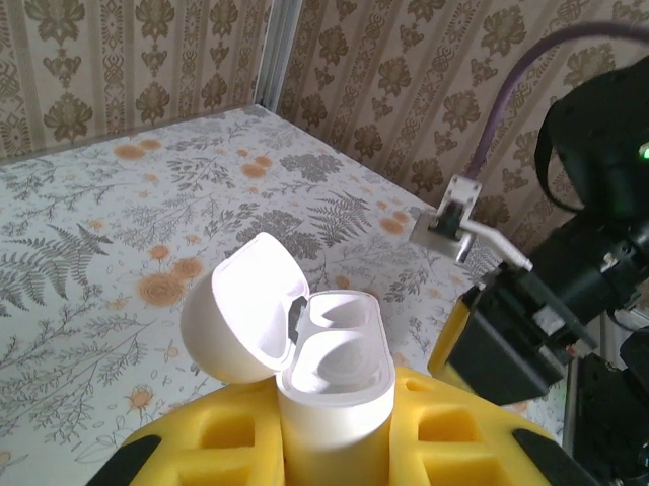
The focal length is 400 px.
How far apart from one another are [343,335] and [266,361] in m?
0.020

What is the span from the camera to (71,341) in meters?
0.342

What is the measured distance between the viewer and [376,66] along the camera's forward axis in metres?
0.744

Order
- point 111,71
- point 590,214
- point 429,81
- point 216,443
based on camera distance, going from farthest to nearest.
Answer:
point 429,81, point 111,71, point 590,214, point 216,443

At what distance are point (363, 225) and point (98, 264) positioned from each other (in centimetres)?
36.4

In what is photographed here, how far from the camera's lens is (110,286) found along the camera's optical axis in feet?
1.298

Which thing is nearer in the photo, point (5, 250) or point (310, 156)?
point (5, 250)

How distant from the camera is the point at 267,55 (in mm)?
823

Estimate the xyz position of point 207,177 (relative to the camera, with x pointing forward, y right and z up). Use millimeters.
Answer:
(585, -179, 98)

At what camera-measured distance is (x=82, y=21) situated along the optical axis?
50.2cm

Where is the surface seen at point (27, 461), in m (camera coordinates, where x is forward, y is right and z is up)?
(0.272, -0.208, -0.151)

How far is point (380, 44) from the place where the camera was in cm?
72.4

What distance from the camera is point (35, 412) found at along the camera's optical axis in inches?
11.58

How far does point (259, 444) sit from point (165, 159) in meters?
0.598

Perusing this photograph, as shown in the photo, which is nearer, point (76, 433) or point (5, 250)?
point (76, 433)

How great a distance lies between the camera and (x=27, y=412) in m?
0.292

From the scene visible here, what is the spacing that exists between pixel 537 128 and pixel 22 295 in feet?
2.395

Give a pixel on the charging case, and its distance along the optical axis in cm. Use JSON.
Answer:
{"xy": [335, 374], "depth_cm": 7.1}
